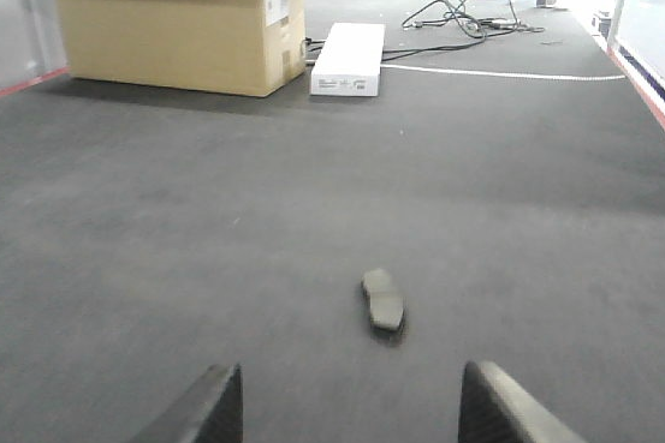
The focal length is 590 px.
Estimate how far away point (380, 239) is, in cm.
68.8
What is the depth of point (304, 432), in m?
0.436
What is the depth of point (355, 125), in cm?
105.3
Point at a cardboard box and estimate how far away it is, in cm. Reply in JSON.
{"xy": [208, 40], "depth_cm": 116.0}
